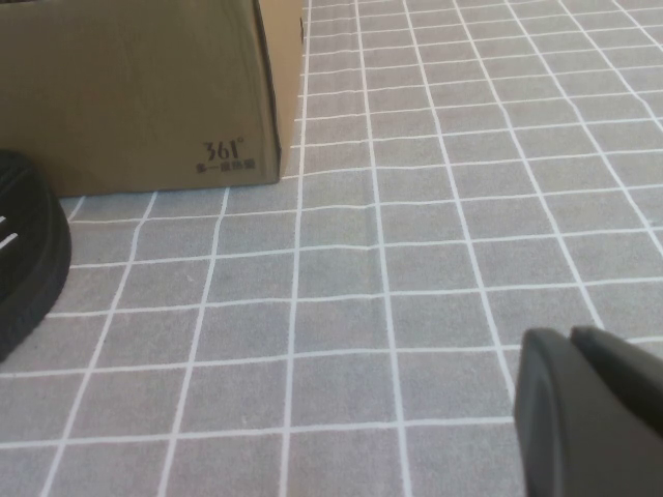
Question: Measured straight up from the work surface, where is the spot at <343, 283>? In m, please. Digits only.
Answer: 0.000

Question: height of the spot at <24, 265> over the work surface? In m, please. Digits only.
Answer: 0.020

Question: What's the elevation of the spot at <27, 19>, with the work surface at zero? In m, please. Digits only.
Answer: 0.117

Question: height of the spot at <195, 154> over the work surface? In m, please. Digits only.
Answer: 0.027

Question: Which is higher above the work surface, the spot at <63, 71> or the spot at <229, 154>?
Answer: spot at <63, 71>

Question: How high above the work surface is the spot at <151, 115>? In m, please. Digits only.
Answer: 0.056

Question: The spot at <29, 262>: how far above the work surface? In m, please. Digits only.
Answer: 0.019

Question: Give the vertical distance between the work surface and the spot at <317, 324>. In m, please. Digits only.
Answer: 0.000

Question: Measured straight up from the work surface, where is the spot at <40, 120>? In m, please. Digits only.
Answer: 0.056

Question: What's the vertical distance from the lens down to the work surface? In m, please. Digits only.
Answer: 0.228

